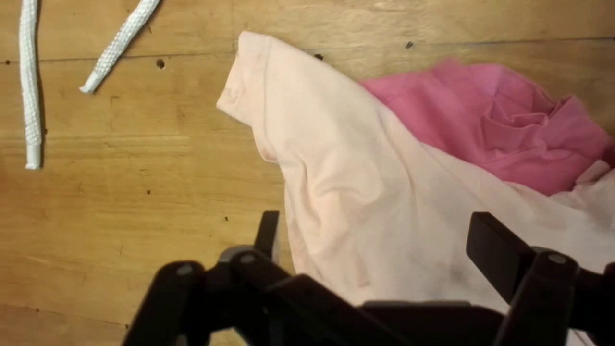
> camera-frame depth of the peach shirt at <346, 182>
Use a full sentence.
The estimated depth of the peach shirt at <346, 182> from the camera is 29.0 cm.
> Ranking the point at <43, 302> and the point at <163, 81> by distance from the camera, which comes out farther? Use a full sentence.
Of the point at <43, 302> and the point at <163, 81>, the more distant from the viewpoint is the point at <43, 302>.
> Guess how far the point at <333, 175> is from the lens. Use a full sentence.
The depth of the point at <333, 175> is 29.7 cm.
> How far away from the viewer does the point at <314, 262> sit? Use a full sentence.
The point at <314, 262> sits 30.3 cm from the camera.
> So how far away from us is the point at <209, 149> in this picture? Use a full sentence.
The camera sees the point at <209, 149> at a depth of 35.1 cm.
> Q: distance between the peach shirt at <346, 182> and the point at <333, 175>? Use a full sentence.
Between the peach shirt at <346, 182> and the point at <333, 175>, the distance is 1.4 cm.
